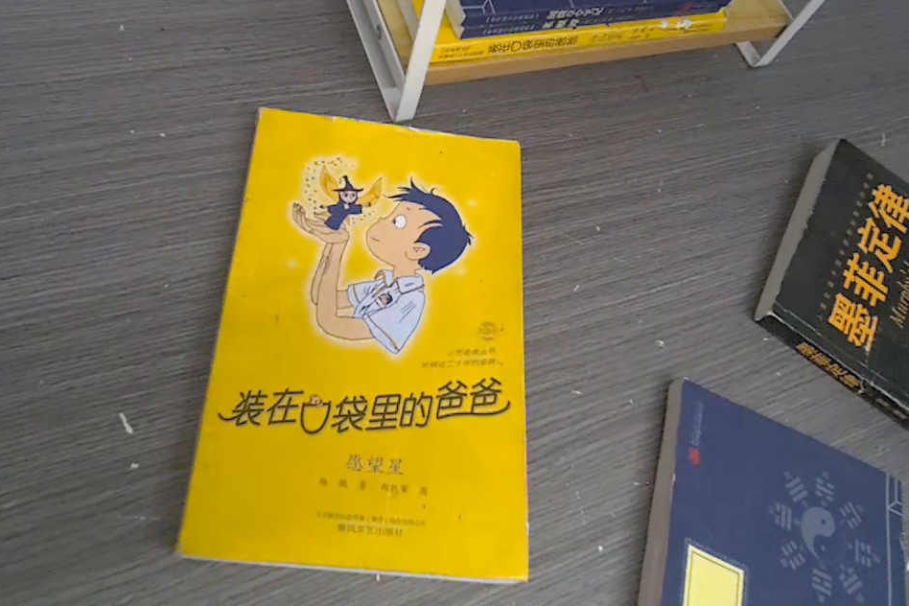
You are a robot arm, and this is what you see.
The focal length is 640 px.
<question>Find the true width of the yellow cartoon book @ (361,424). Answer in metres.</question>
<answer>0.143 m</answer>
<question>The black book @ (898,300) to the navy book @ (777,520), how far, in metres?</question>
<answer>0.166 m</answer>
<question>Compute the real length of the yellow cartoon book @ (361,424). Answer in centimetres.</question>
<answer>21.1 cm</answer>
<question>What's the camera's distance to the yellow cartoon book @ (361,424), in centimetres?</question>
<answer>29.0 cm</answer>
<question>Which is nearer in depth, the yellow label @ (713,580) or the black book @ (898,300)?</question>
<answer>The yellow label</answer>
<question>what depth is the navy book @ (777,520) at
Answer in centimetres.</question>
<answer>31.8 cm</answer>
